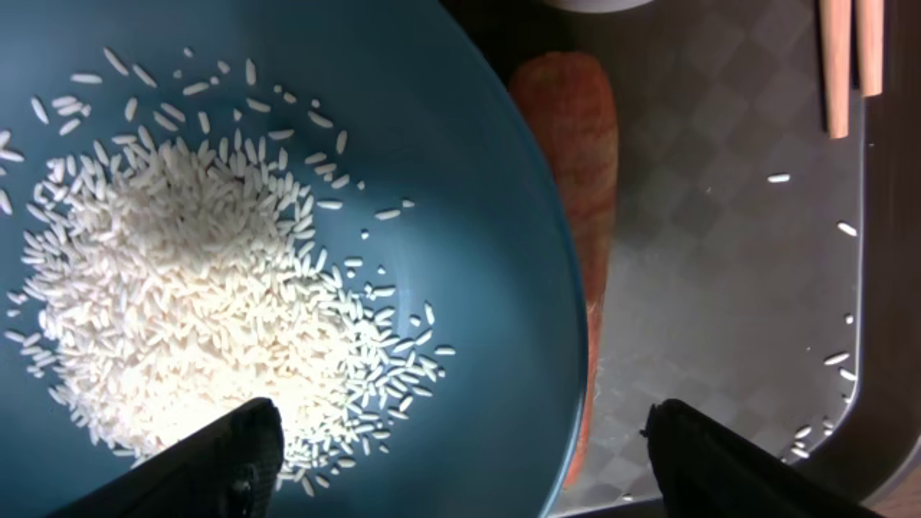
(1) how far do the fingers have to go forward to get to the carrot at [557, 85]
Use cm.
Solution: about 3.9cm
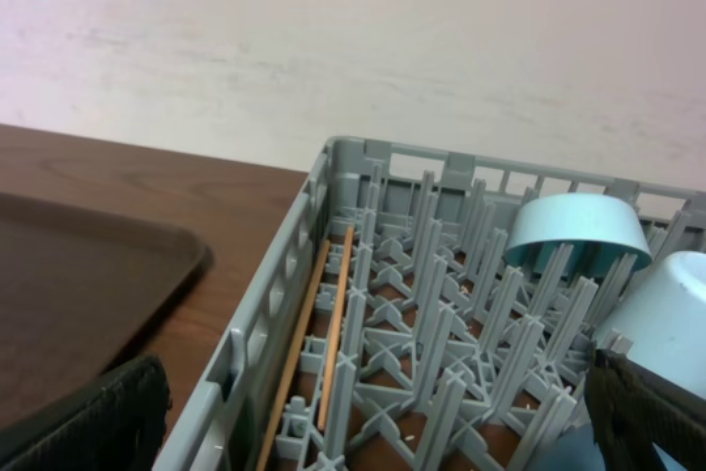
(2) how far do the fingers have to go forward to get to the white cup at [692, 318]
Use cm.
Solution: about 12.9cm
